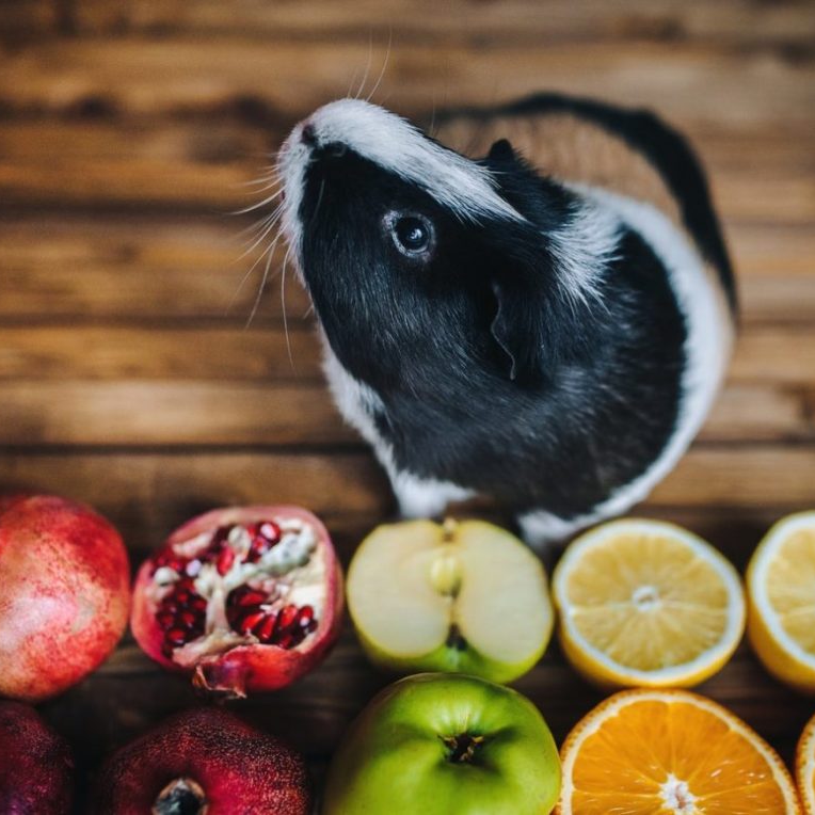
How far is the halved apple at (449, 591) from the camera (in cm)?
39.7
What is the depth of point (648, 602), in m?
0.404
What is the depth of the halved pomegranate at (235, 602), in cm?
39.3
